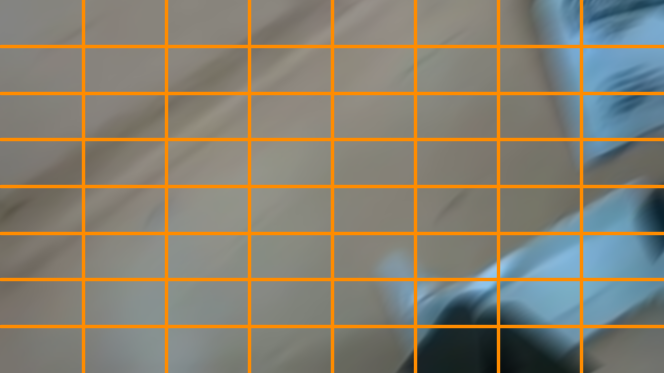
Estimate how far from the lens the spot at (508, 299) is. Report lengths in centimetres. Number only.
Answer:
11.1
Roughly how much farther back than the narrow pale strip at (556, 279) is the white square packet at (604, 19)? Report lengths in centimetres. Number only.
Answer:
2.0
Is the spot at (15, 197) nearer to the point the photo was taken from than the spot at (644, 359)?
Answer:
yes
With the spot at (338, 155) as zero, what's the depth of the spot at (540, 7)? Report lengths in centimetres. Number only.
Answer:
2.7
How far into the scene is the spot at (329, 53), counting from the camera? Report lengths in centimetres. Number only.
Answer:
10.6
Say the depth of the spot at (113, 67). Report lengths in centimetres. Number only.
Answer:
9.1
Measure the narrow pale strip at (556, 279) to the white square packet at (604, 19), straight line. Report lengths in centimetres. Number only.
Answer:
6.0
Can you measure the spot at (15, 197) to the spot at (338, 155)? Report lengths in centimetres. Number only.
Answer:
4.4
